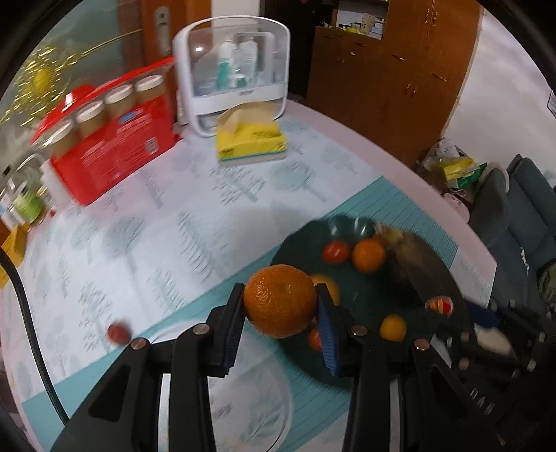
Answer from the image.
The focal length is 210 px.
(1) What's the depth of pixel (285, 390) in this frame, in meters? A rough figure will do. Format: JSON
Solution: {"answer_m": 0.20}
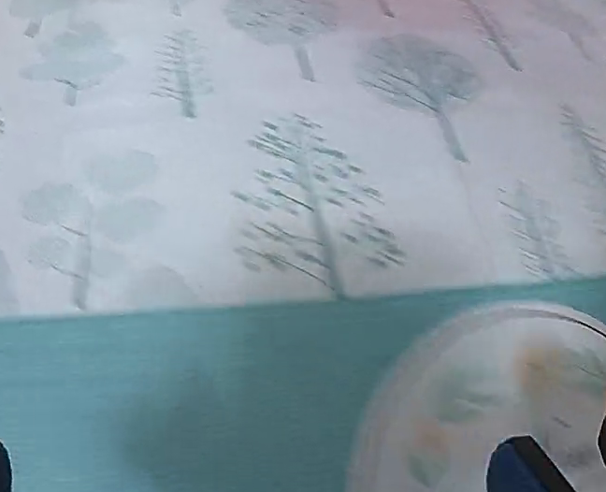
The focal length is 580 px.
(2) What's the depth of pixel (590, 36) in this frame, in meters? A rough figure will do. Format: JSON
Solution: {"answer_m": 0.46}
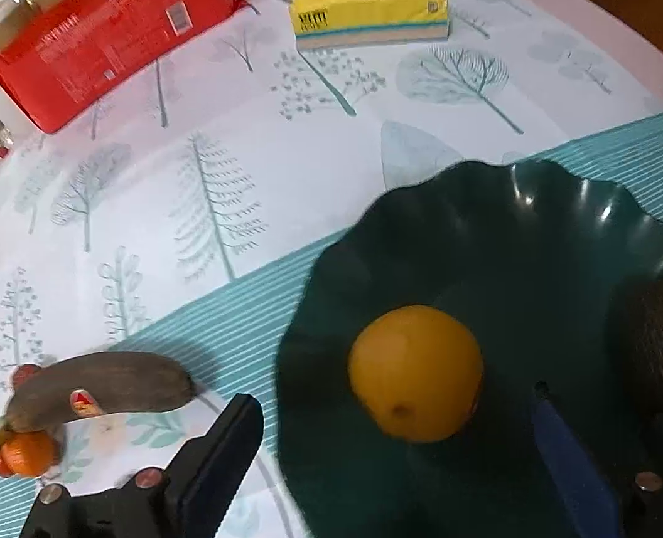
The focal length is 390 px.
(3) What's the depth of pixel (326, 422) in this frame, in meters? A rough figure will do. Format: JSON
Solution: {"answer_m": 0.15}
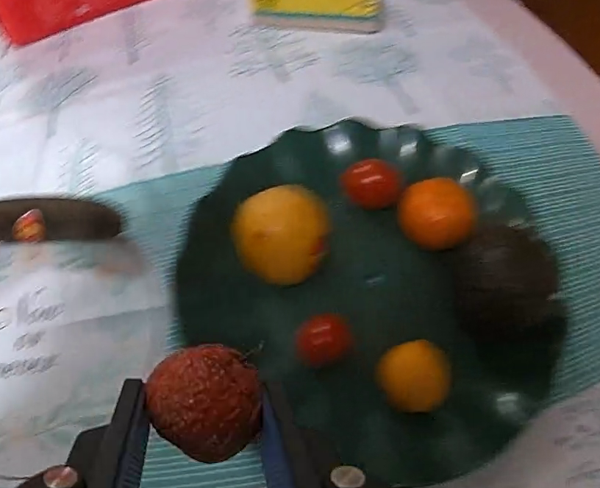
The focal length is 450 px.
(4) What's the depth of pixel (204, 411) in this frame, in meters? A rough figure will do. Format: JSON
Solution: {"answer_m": 0.10}
